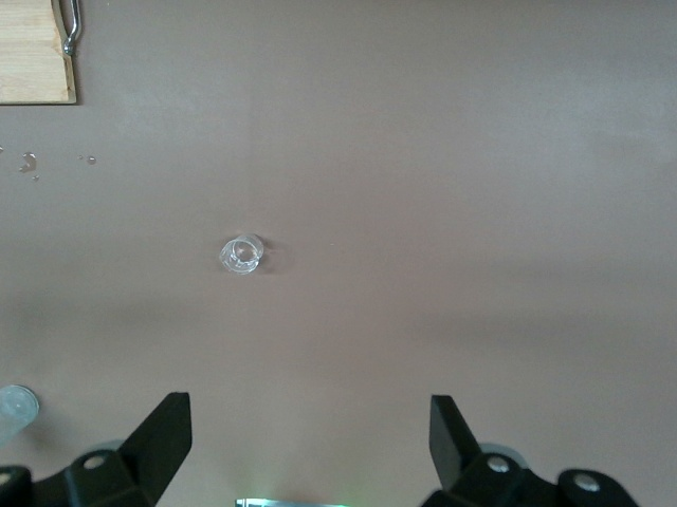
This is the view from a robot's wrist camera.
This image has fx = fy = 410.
estimated depth of the cup @ column 241, row 255 (cm) = 59.7
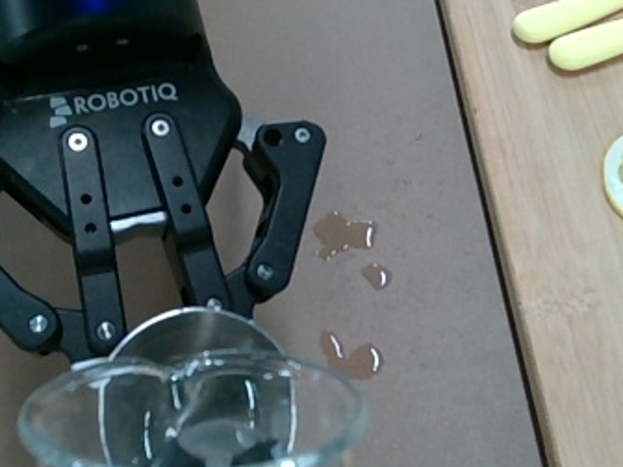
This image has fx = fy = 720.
estimated depth of the surface at column 551, row 319 (cm) = 32.4
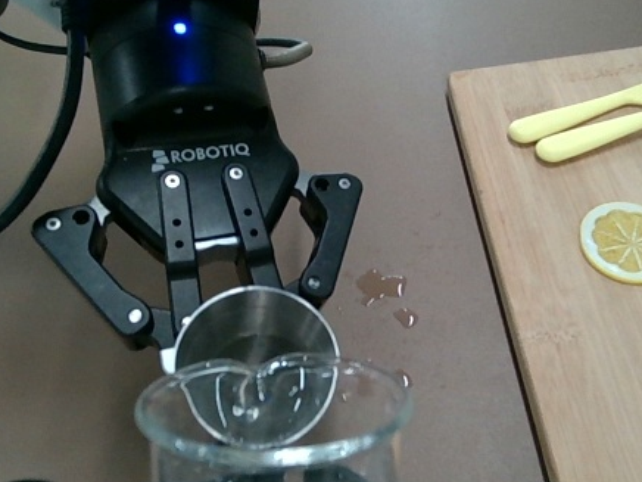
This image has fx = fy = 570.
estimated depth of the surface at column 436, row 214 (cm) = 40.0
